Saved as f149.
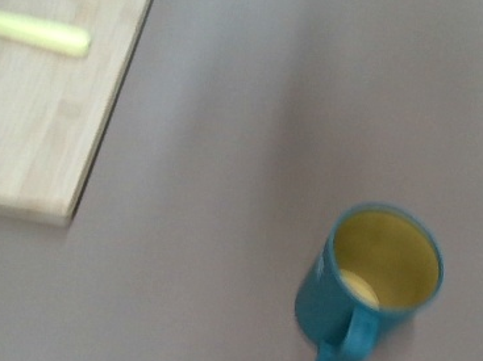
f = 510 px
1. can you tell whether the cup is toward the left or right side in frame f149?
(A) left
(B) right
B
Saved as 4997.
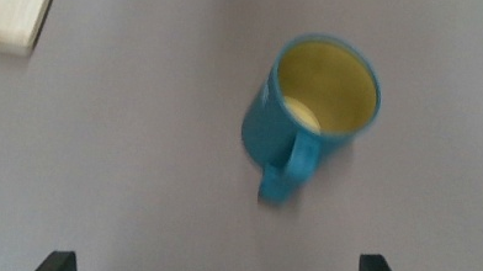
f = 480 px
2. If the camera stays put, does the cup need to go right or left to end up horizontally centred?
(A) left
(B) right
A
